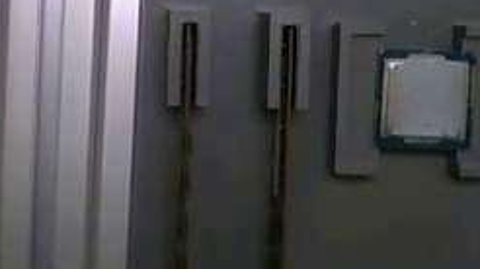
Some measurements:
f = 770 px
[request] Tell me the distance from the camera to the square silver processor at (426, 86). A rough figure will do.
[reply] The range from the camera to the square silver processor at (426, 86) is 29 centimeters.
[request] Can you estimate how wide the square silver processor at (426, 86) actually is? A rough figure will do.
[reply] To fit around the square silver processor at (426, 86), the fingers should spread 3 centimeters.
